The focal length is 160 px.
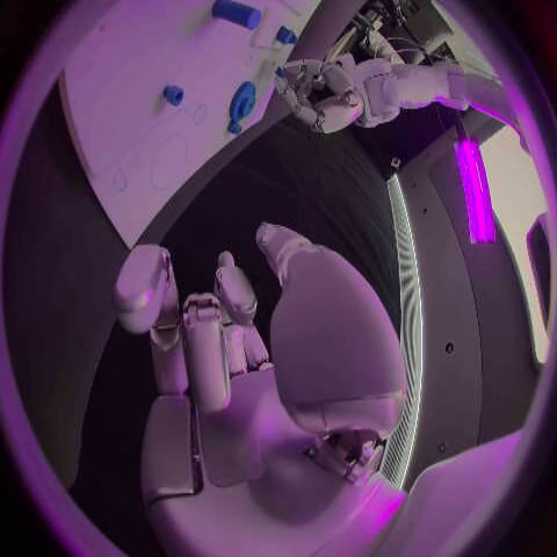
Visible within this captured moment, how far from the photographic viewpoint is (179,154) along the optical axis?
159mm

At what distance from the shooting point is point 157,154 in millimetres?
122

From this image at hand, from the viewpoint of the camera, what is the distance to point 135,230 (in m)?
0.150

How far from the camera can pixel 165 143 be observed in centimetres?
12.3

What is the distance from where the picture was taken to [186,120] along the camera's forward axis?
5.07 inches

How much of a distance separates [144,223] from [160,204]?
0.033 m

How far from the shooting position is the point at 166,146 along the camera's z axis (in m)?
0.128

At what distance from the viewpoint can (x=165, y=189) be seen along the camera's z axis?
6.81 inches

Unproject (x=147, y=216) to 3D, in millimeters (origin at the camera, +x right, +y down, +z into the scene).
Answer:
(-170, -67, 164)

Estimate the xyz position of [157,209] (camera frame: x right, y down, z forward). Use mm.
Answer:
(-166, -78, 177)

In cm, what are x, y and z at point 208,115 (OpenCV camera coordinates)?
(-9.0, -17.8, 15.8)

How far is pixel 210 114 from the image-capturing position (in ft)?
0.526

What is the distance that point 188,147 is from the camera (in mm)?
168
